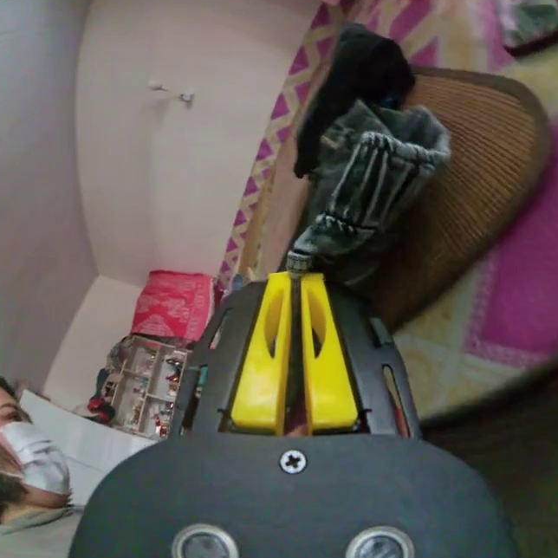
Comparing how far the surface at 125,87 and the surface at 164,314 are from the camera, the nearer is the surface at 125,87.
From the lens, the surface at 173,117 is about 1.70 m away.
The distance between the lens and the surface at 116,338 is 2.71 m.
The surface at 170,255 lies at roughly 2.87 m from the camera.
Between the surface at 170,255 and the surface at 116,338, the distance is 1.28 m.
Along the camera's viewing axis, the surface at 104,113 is 1.59 m out.
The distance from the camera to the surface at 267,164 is 1.99 m.
